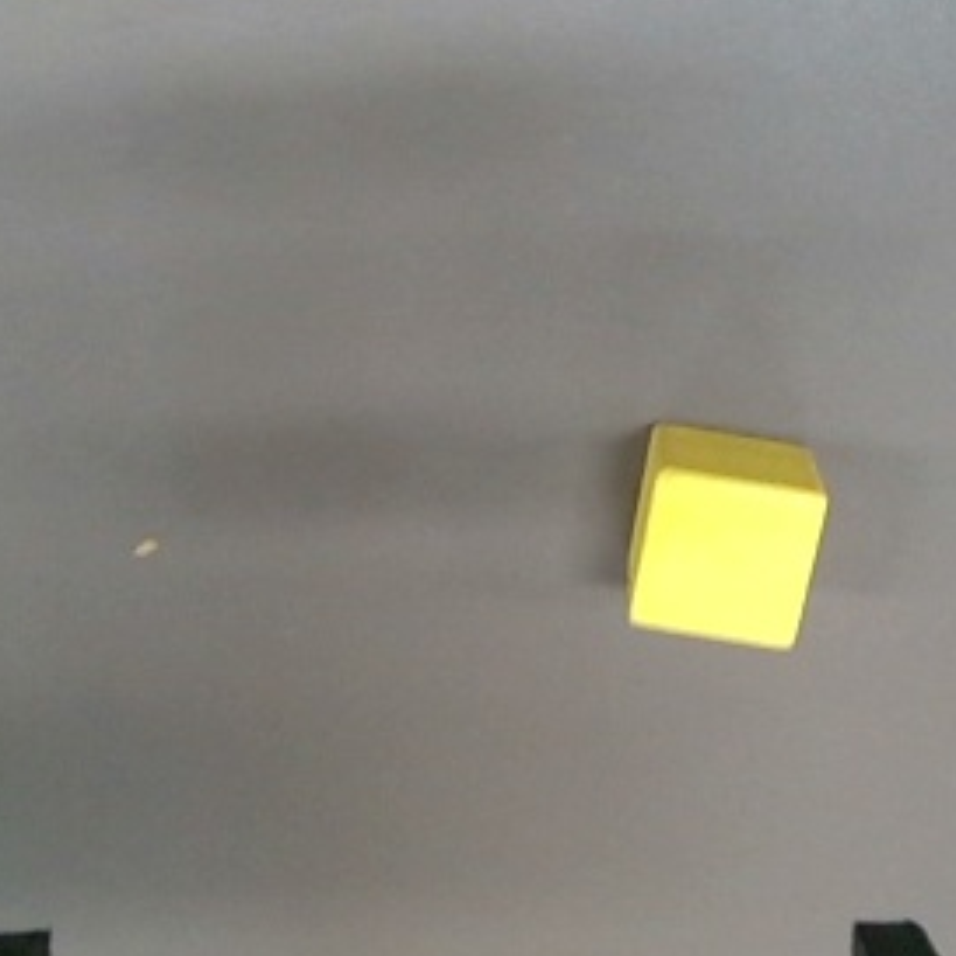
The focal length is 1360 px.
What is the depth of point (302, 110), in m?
0.407
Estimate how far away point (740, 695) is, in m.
0.463
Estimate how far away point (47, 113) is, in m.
0.413
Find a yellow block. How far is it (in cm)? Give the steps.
Pixel: (726, 541)
Endpoints: (711, 639), (743, 435)
Apparent size = √((743 - 711)² + (639 - 435)²) = 206 px
True size ≈ 6.3 cm
Distance = focal length · true size / apparent size = 1360 · 6.3 / 206 = 41.6 cm
